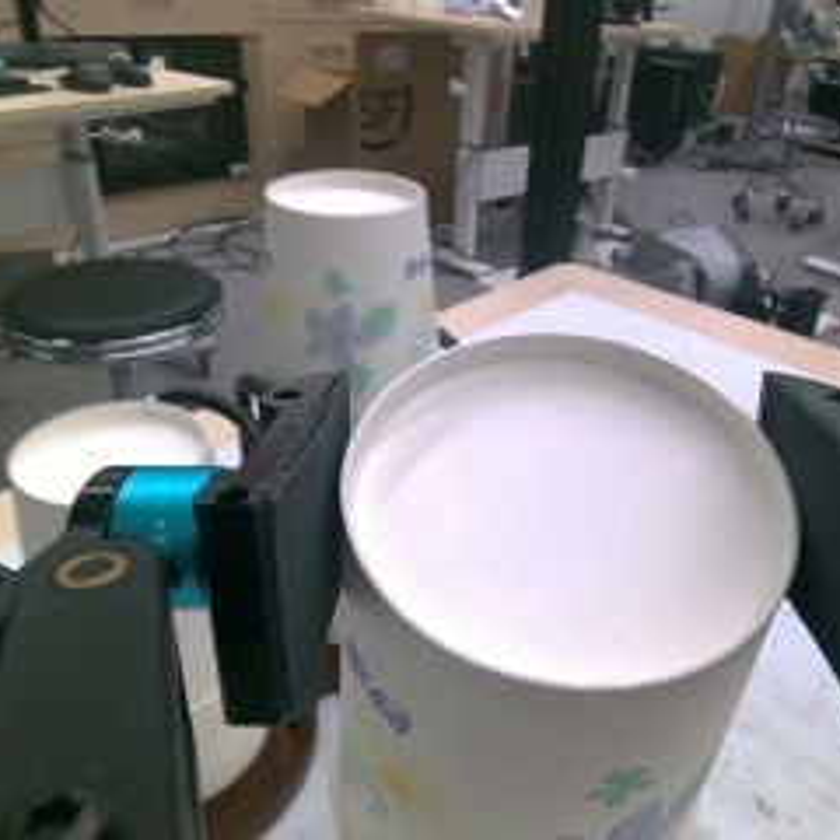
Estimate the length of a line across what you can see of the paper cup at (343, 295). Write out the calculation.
True size ≈ 5.5 cm
Opposite edges: (267, 295), (432, 295)
Size in the image = 432 − 267 = 165 px
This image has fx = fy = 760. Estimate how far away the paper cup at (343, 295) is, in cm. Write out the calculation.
Distance from the camera = focal length × true size / size in the image = 760 × 5.5 / 165 = 25.3 cm
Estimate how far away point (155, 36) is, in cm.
229.5
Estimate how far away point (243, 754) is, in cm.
26.8
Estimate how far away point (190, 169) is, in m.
2.639
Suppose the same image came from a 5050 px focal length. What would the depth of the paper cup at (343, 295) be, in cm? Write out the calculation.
Distance from the camera = focal length × true size / size in the image = 5050 × 5.5 / 165 = 168.3 cm
